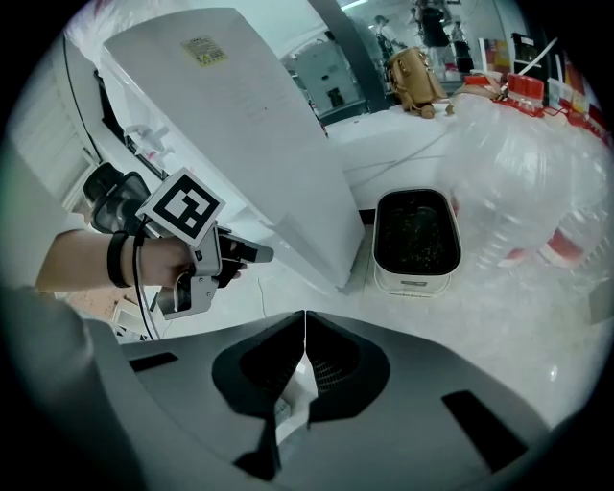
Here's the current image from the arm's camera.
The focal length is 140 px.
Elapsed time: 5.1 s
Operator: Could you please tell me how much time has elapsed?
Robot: The elapsed time is 5.1 seconds.
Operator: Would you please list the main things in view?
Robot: Gripper, hand, marker, white cabinet-like object, bin, tan bag, clear plastic items
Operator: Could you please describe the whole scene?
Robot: A gripper with dark jaws holds a thin, pale item in the foreground, while a person's hand on the left holds another device with a black-and-white square marker. Beyond them are a tilted white cabinet-like object, an open bin with a dark lining, and large clear plastic items with red parts. A tan bag and assorted other items are visible in the background.
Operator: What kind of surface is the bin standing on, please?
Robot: A pale, shiny floor
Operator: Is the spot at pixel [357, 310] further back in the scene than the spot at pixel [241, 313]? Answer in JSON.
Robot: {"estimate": false}
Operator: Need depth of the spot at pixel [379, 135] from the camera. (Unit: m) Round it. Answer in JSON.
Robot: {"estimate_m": 0.33}
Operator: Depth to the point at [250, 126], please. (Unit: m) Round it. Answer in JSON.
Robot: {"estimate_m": 0.18}
